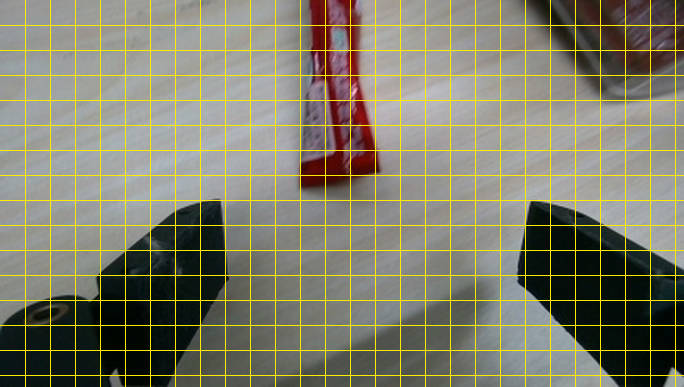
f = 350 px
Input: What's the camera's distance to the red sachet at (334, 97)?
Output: The camera is 11.6 centimetres from the red sachet at (334, 97).
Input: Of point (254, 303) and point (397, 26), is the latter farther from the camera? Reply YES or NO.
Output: YES
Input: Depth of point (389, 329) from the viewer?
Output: Around 10.3 centimetres.
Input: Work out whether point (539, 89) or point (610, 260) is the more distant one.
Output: Point (539, 89), it's more distant.
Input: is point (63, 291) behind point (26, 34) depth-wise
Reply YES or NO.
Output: NO
